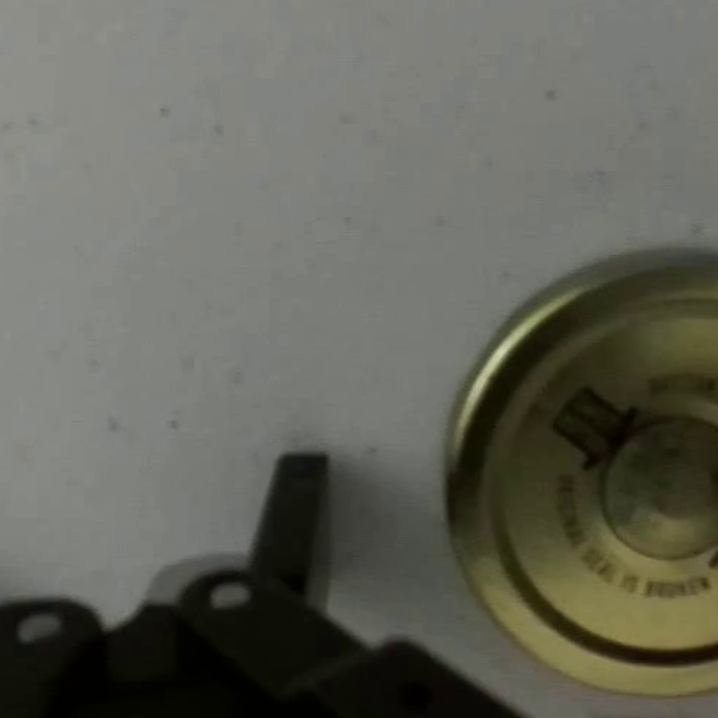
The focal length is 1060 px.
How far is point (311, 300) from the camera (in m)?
0.151
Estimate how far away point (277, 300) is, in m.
0.151
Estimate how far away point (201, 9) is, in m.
0.141
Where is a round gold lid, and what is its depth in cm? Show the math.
Location: (679, 463)
Opposite edges: (676, 256), (676, 694)
Size in pixels = 694 − 256 = 438 px
Physical size ≈ 6.4 cm
Depth = focal length × physical size ÷ size in pixels = 1060 × 6.4 ÷ 438 = 15.5 cm
